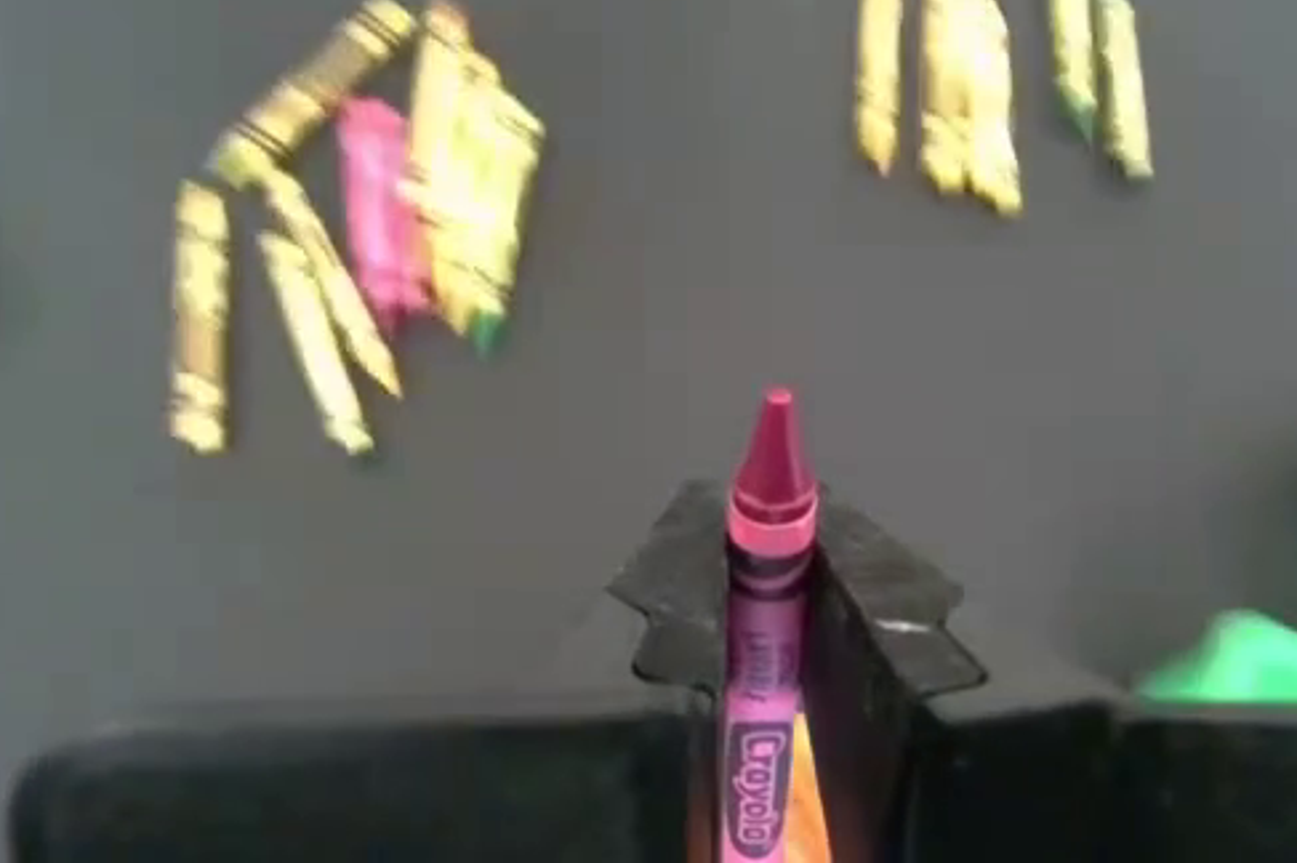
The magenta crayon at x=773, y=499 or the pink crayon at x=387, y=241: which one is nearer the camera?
the magenta crayon
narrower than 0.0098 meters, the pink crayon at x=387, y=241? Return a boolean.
false
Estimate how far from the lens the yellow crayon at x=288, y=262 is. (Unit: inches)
approximately 11.7 inches
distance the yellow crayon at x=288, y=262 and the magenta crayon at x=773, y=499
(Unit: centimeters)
approximately 25.8 centimeters
